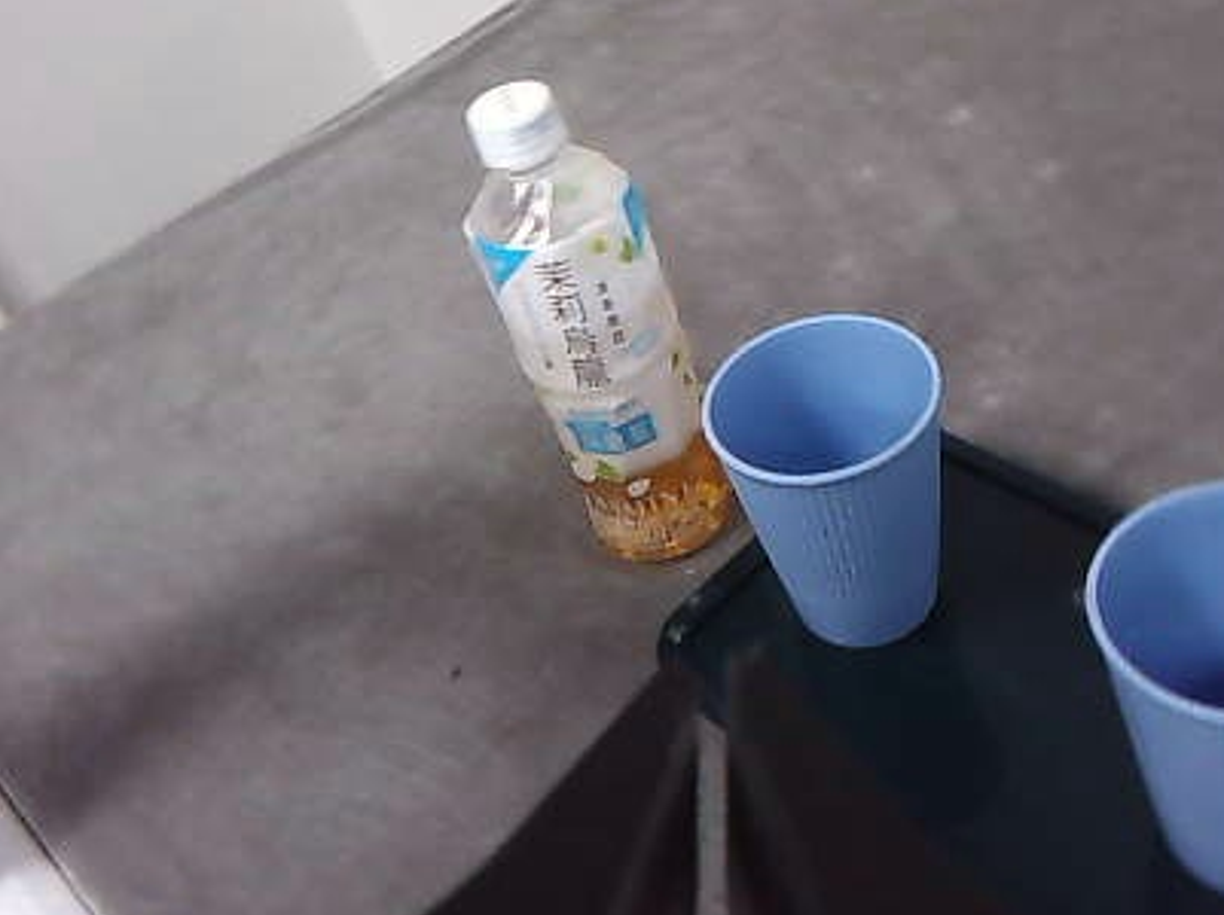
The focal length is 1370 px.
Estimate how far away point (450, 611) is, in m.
0.589
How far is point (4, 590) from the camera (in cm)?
67.3
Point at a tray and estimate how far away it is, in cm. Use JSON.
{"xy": [1048, 864], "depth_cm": 44.0}
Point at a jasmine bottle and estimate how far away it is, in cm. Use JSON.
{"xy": [590, 333], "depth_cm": 50.0}
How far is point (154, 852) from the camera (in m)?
0.533
